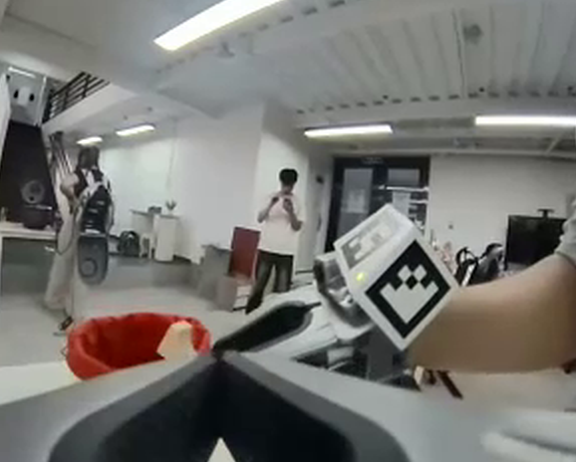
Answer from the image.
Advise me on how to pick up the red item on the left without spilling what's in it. Grip it gently by the rim and keep it upright as you lift it.
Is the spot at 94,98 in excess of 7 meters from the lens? nope
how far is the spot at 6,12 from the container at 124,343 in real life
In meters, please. roughly 3.58 meters
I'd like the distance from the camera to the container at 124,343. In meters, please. roughly 0.40 meters
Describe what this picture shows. A gripper's-eye view of an indoor workspace with a red container, an arm beside a device bearing a black and white marker, and two people standing in the background.
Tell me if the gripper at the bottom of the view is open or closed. It looks closed or nearly closed.
